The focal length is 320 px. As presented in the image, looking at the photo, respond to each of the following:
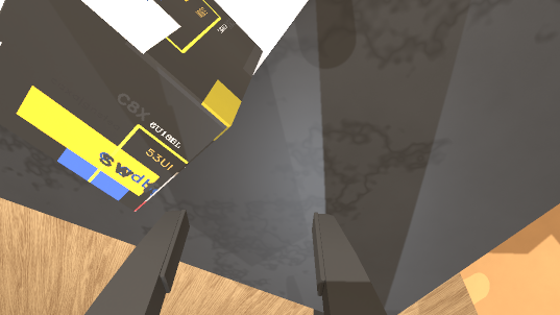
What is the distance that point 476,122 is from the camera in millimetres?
206

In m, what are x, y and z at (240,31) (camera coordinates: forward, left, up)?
(0.179, 0.023, 0.071)

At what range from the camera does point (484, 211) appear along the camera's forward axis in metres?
0.249

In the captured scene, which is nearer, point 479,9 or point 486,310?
point 479,9

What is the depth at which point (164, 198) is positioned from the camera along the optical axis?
27.1 centimetres

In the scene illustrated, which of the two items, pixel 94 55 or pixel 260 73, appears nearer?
pixel 94 55

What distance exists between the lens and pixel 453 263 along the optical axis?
288 millimetres

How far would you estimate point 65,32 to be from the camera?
100mm

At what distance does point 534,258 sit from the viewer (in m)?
0.447

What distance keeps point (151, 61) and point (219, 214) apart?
19.2cm

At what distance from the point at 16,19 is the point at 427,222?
0.279 m

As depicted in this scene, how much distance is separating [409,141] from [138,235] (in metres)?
0.256

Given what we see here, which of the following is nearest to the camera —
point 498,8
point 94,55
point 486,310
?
point 94,55

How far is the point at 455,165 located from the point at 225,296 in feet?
6.399

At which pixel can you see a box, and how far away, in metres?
(114, 72), 0.106 metres

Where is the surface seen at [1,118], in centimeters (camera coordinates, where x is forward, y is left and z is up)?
(12.2, 10.8, 1.5)

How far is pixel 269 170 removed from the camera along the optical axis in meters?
0.244

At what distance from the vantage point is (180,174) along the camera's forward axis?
0.254 metres
